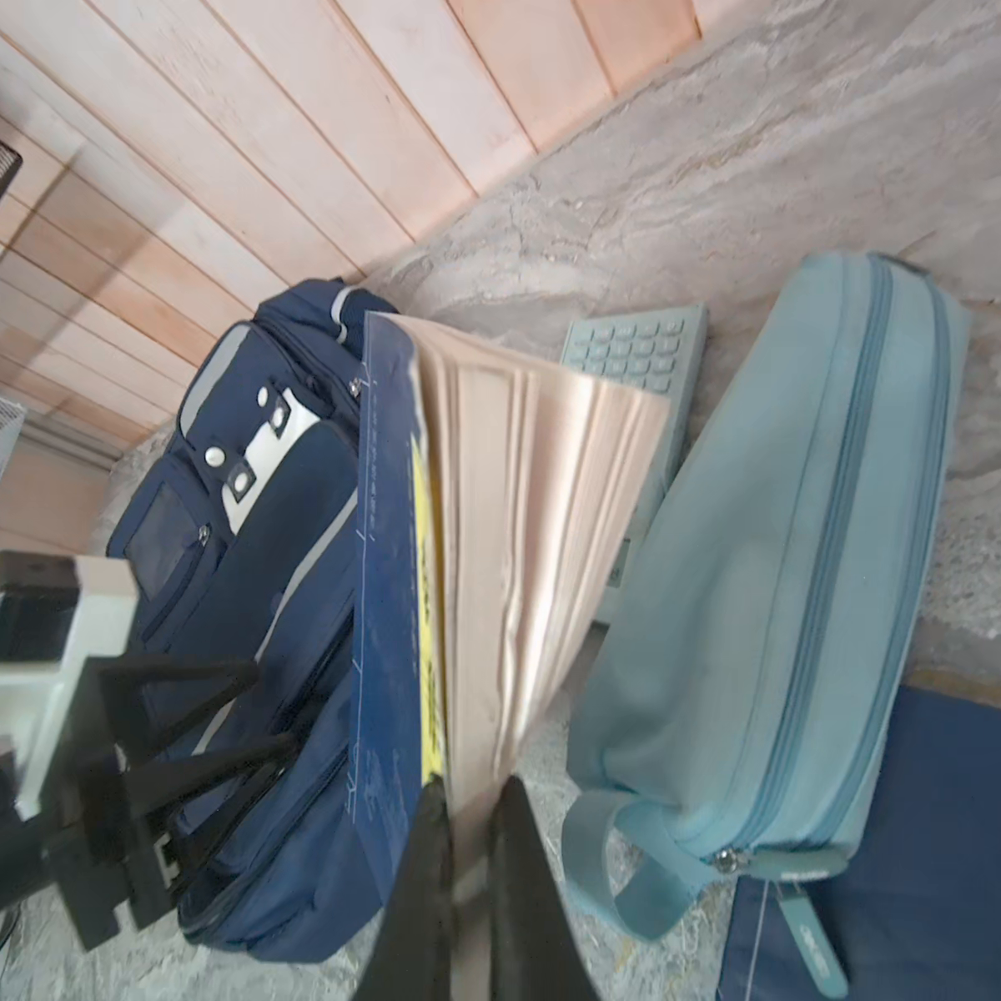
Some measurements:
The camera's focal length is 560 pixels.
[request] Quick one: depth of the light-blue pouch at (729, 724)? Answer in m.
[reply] 0.18 m
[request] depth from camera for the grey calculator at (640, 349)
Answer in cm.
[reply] 30 cm
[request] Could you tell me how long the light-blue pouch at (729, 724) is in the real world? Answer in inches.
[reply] 9 in
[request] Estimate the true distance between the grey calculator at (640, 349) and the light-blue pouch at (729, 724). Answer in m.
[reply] 0.19 m
